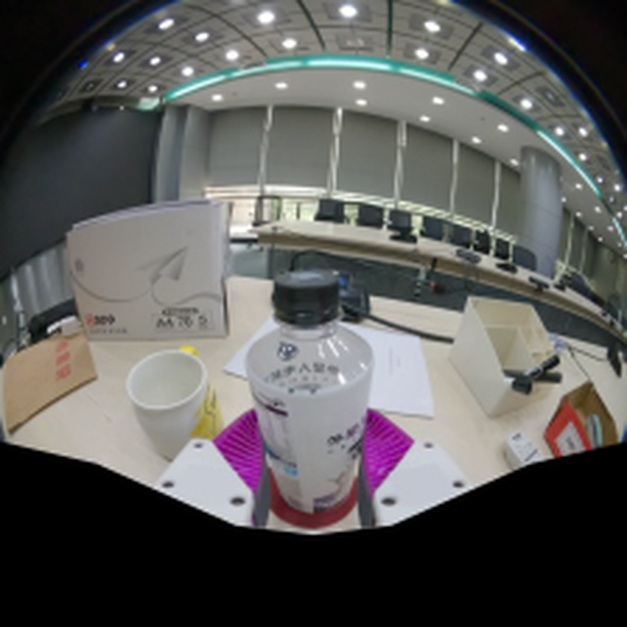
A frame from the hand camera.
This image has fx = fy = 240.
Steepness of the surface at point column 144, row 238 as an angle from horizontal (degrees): 88
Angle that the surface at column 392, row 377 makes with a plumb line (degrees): 90
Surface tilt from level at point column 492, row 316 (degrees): 85
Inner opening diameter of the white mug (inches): 2.9
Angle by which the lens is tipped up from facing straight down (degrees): 64
